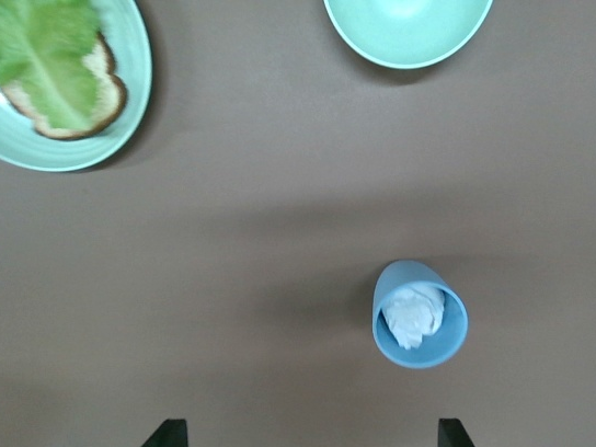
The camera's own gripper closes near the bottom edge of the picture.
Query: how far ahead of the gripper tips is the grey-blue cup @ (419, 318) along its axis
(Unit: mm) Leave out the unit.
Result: 231
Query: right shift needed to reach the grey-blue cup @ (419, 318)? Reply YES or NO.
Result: YES.
